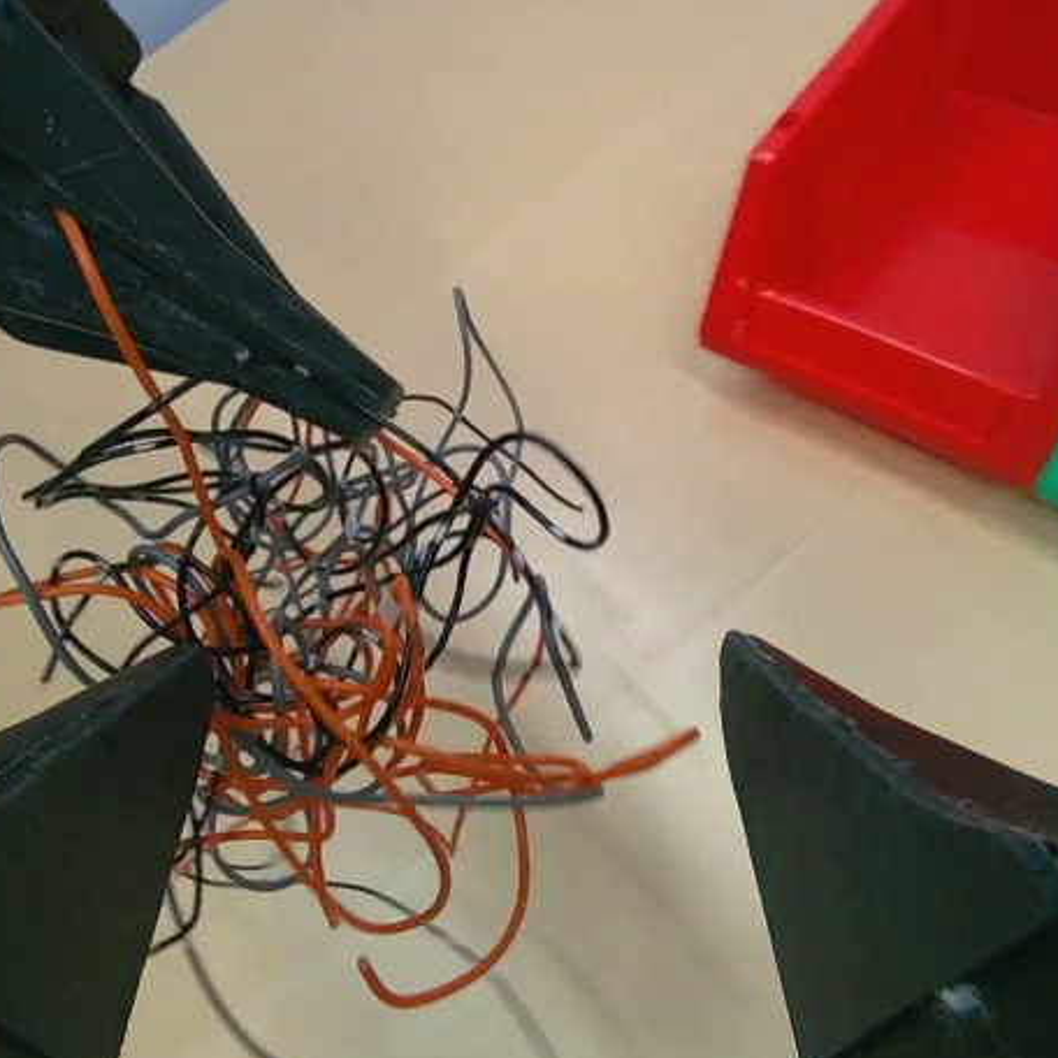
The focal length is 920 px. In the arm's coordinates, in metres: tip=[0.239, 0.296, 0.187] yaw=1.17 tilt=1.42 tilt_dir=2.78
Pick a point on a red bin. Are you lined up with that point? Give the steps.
Red bin: pixel (966, 205)
Going straight down, the gripper lands at: (617, 864)
Offset right in the image ≈ 0.158 m
Offset up in the image ≈ 0.231 m
Image right, in the arm's axes = (cos(yaw), sin(yaw)) = (cos(1.17), sin(1.17)) = (0.390, 0.921)
Image up, in the arm's axes = (-sin(yaw), cos(yaw)) = (-0.921, 0.390)
Move = offset right × image right + offset up × image up = 0.158 × (0.390, 0.921) + 0.231 × (-0.921, 0.390) = (-0.151, 0.236) m
Goal = tip + move = (0.239, 0.296) + (-0.151, 0.236) = (0.088, 0.532) m
Distance to move = √((-0.151)² + 0.236²) = 0.280 m
Lined up (within 0.02 m)? 0.280 ≥ 0.02, so no
